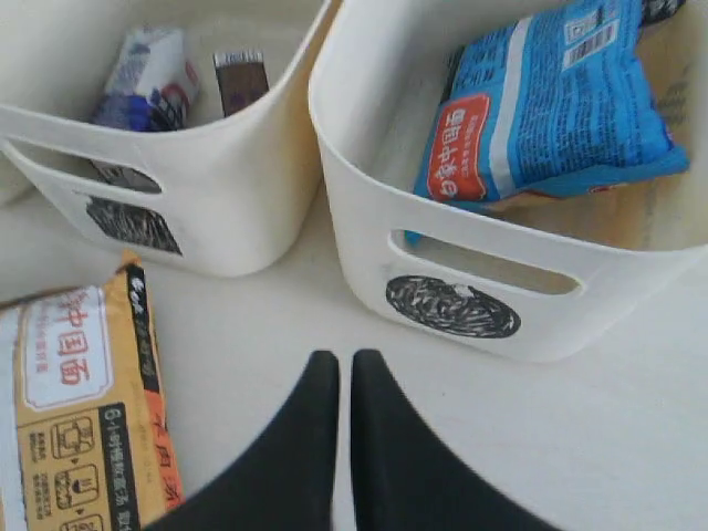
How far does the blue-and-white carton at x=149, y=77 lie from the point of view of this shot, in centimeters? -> Roughly 37 cm.
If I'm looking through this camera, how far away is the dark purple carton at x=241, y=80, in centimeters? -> Looks like 35 cm.
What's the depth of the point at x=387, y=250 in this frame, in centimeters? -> The depth is 24 cm.
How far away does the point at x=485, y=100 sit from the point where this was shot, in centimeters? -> Depth: 33 cm.
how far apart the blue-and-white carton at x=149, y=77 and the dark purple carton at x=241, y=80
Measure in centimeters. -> Approximately 7 cm.
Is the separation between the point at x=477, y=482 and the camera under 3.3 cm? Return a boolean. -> false
